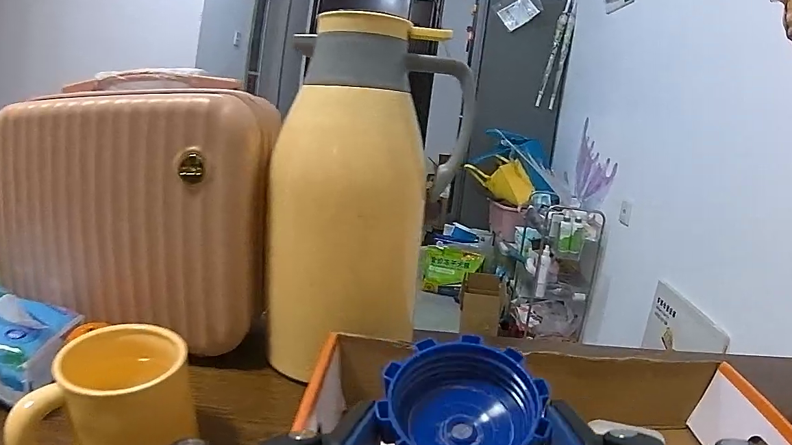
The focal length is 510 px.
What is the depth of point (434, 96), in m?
4.39
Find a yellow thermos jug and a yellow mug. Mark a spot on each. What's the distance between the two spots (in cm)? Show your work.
Yellow thermos jug: at (347, 168), depth: about 38.1 cm
Yellow mug: at (138, 393), depth: about 24.9 cm
Offset in the image plane: about 18.3 cm
Depth offset = 38.1 - 24.9 = 13.2 cm
Straight-line distance = sqrt(offset in the image plane^2 + depth offset^2) = sqrt(18.3^2 + 13.2^2) = 22.6 cm
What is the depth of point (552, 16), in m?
2.69
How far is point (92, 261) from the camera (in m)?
0.37
